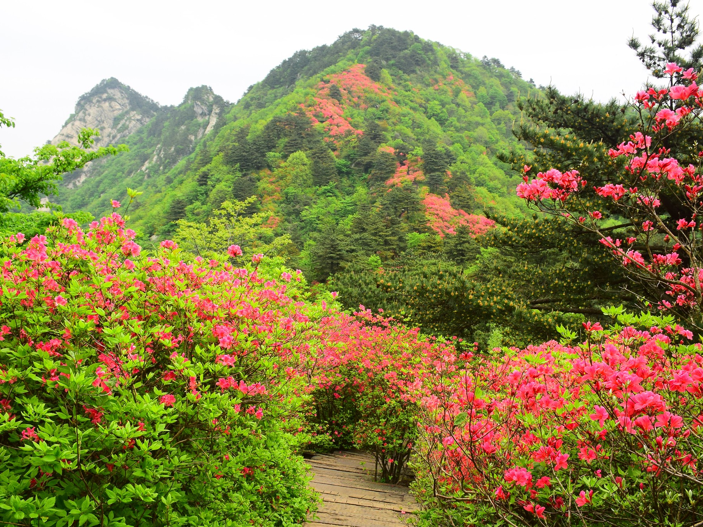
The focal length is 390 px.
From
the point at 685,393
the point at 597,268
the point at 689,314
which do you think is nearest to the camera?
the point at 685,393

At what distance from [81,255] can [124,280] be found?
369 mm

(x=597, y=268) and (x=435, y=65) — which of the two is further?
(x=435, y=65)

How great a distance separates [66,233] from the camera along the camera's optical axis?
287cm

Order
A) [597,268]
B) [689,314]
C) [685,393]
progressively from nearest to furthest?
[685,393] → [689,314] → [597,268]

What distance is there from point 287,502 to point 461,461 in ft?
7.66

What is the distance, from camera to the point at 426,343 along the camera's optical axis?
7.11m

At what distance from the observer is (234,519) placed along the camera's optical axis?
9.30ft

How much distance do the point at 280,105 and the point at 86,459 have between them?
47.3 meters

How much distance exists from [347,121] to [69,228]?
41476 mm

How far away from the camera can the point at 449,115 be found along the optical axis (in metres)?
46.0

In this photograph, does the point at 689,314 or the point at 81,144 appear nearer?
the point at 689,314

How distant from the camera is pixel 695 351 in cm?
262

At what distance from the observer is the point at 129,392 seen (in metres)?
2.05

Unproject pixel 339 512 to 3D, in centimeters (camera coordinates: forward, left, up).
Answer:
(469, 14, -296)

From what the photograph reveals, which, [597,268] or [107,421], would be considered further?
[597,268]

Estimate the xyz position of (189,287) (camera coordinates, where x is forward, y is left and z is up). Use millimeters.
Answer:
(2881, 1186, -174)

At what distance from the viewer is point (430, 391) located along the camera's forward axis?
4.13 meters

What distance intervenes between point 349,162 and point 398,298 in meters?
27.0

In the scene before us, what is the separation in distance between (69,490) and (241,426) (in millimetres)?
998

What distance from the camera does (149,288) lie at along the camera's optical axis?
2.64 meters

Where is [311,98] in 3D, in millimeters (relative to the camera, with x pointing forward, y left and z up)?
(43856, 4460, 18306)

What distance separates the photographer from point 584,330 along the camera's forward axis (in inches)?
109
